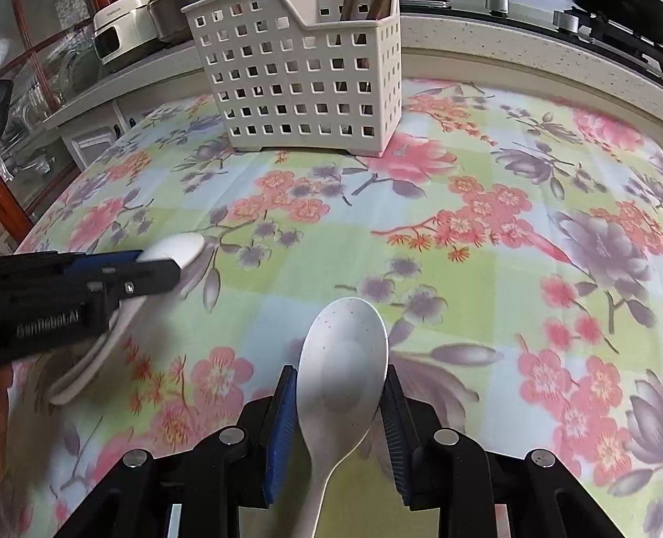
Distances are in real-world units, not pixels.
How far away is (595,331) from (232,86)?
298mm

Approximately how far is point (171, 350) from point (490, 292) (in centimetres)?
16.8

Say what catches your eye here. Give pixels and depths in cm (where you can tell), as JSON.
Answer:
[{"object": "speckled white spoon", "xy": [344, 333], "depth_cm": 13.1}, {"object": "white slotted utensil basket", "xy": [304, 72], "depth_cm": 19.8}, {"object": "rice cooker", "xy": [129, 23]}, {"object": "counter", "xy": [491, 29]}]

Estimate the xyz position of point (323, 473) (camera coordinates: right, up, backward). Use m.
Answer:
(-0.004, -0.077, -0.105)

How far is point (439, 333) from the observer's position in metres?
0.139

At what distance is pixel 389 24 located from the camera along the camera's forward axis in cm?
17.5

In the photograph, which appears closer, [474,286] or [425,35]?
[474,286]

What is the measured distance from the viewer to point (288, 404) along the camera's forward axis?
0.095 metres

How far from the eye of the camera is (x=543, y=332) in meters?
0.131

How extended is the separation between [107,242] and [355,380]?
0.775ft

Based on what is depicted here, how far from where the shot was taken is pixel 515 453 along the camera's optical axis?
0.323ft

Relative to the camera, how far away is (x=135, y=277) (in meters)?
0.140

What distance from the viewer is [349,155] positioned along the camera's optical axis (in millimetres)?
247

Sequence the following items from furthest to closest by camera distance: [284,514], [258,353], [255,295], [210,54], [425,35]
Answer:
[425,35], [210,54], [255,295], [258,353], [284,514]

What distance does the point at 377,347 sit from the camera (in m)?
0.122

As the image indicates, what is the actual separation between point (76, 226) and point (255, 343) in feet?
0.903

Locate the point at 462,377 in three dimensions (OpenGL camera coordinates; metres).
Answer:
(0.056, -0.046, -0.124)

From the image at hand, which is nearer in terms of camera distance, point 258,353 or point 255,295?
point 258,353
